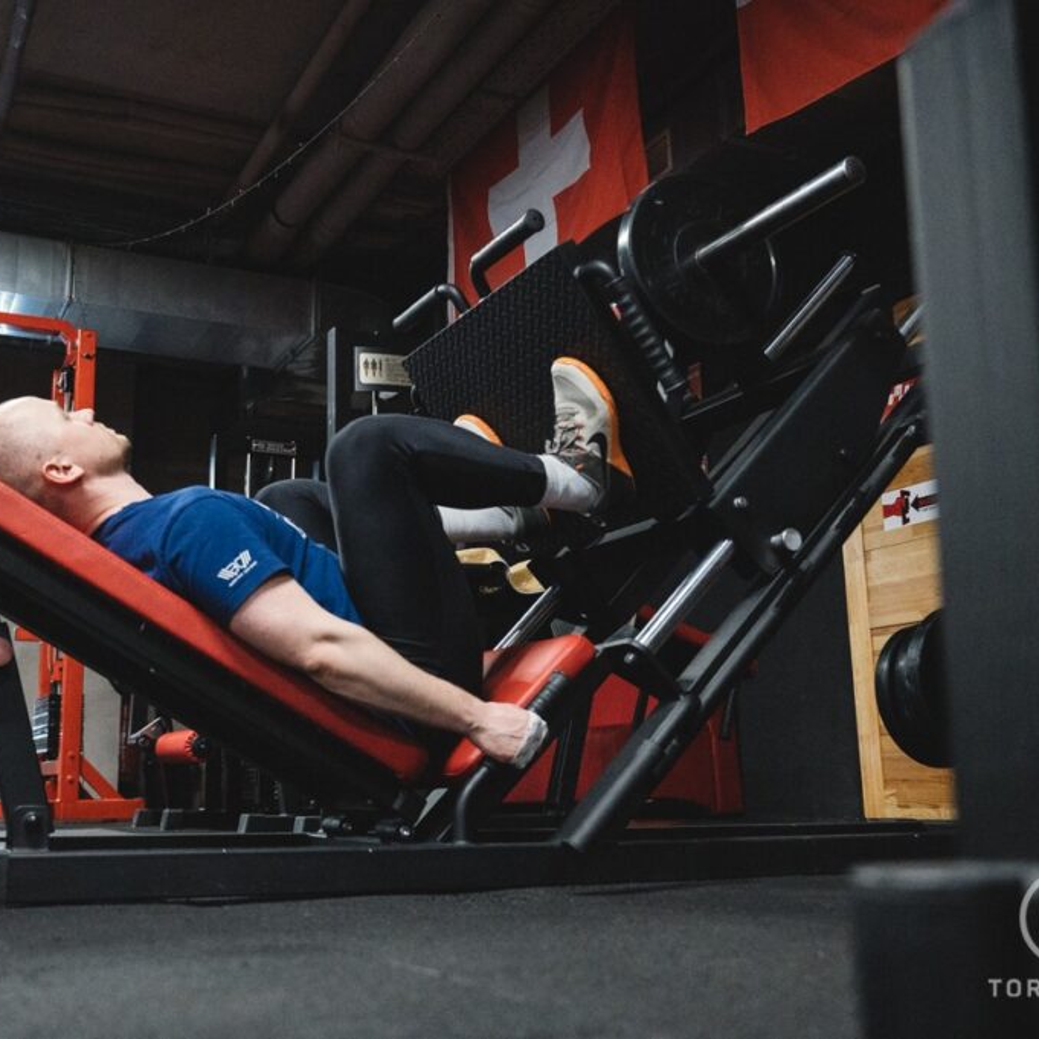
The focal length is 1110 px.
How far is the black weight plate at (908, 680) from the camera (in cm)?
208.6
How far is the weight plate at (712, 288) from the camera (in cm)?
202.5
